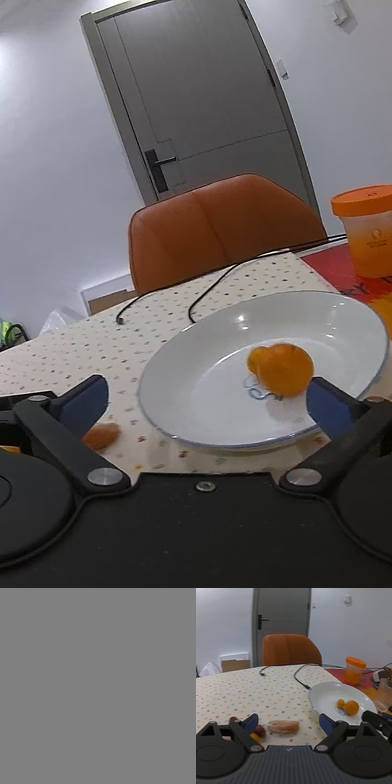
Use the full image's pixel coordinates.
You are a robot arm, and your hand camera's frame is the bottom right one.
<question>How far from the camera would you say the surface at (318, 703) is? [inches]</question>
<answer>12</answer>
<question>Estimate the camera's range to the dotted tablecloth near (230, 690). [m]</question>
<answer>0.34</answer>
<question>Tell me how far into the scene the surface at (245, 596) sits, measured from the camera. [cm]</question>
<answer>108</answer>
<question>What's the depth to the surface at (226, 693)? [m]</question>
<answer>0.33</answer>
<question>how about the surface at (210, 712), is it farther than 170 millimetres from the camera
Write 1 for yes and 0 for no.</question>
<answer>1</answer>
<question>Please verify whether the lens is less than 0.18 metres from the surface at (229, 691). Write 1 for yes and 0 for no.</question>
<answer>0</answer>
